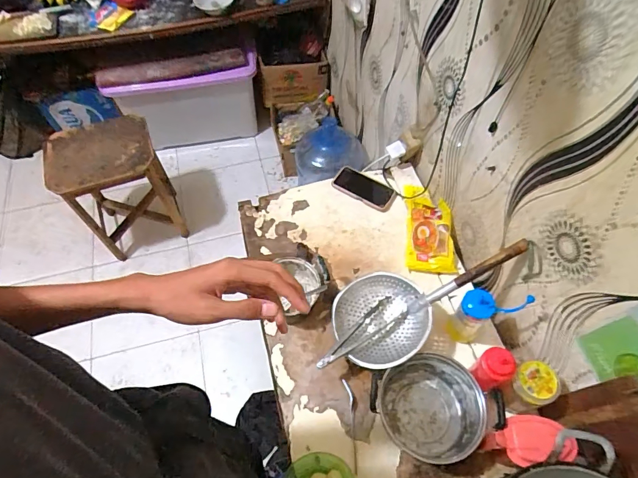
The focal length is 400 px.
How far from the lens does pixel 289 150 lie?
1686 mm

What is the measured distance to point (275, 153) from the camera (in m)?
1.887

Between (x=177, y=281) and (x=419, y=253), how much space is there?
0.704 m

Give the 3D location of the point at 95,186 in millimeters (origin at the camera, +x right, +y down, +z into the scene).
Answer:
(-692, -163, 1224)

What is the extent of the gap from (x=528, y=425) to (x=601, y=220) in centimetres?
37.7

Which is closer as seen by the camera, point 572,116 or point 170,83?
point 572,116

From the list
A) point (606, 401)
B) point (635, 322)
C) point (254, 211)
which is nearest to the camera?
point (635, 322)

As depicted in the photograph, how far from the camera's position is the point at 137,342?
1.469 metres

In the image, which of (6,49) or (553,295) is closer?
(553,295)

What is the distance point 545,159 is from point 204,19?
1.252 m

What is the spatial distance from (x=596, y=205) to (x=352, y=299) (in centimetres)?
48.8

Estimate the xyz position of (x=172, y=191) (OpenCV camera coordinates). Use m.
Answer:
(-0.614, -0.198, 1.654)

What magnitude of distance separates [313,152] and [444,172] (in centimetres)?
64.8

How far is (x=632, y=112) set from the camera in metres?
0.489

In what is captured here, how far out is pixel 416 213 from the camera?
1037mm

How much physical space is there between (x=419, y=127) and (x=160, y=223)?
107.8 centimetres

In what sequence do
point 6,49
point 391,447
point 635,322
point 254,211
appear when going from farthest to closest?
1. point 6,49
2. point 254,211
3. point 391,447
4. point 635,322

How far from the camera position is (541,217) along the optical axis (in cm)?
69.8

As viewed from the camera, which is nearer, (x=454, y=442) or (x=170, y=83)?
(x=454, y=442)

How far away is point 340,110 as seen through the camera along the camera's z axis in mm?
1688

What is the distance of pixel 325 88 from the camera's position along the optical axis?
1789 mm

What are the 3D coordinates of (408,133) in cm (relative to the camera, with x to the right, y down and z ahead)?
(23.9, -28.1, 105.7)

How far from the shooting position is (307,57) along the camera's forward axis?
1.701 meters
